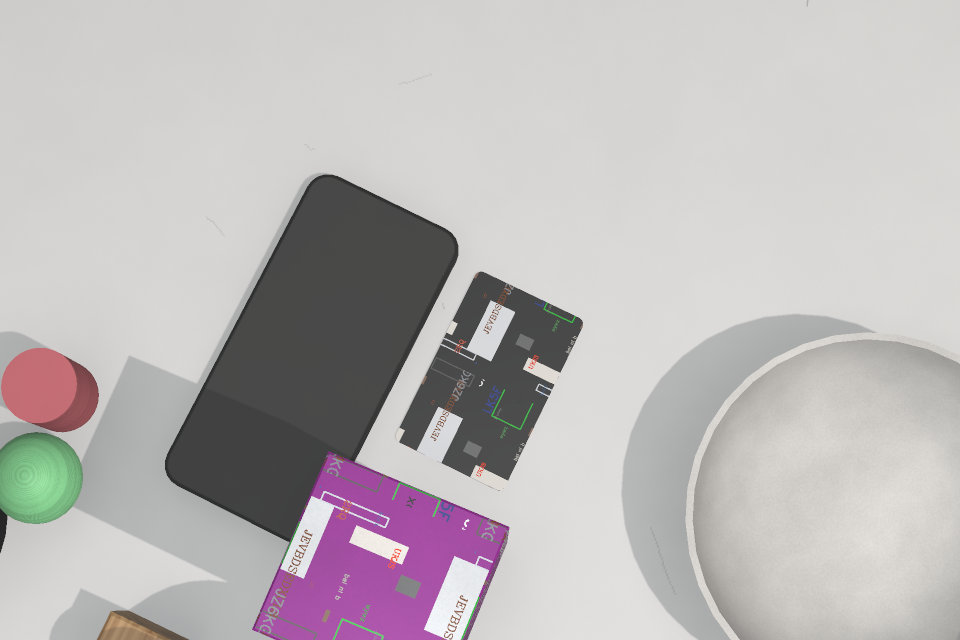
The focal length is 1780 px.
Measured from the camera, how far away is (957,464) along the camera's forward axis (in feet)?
2.562

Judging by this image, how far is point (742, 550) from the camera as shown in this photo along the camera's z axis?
0.776m

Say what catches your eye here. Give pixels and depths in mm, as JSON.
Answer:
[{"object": "card", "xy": [489, 380], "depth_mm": 799}, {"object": "cylinder", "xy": [49, 390], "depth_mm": 759}]

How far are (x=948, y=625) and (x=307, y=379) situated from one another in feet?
0.979

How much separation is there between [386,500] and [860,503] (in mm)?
271

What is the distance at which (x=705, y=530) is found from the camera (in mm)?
760

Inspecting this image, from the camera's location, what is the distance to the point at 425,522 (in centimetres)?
60.3

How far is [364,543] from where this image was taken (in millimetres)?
602

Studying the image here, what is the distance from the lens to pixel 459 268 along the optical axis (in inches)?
31.81

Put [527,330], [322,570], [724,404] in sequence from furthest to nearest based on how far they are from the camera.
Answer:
[527,330]
[724,404]
[322,570]

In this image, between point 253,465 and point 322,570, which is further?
point 253,465

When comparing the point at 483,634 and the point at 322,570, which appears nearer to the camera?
the point at 322,570

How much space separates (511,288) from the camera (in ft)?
2.643

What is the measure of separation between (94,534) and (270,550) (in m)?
0.079

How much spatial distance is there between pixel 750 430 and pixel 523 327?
111mm

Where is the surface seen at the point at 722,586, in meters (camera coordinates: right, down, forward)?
(0.103, 0.113, 0.758)

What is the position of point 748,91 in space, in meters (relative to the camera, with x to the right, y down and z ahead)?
(0.124, -0.105, 0.819)

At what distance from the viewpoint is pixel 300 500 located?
0.784 m
